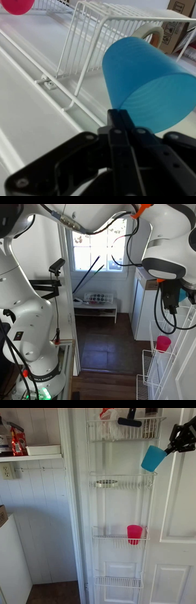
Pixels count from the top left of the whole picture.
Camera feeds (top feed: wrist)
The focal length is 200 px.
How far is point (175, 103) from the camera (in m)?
0.182
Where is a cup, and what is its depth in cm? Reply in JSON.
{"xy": [146, 65], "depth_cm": 15.6}
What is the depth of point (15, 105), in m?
0.245
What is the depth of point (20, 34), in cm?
42.6
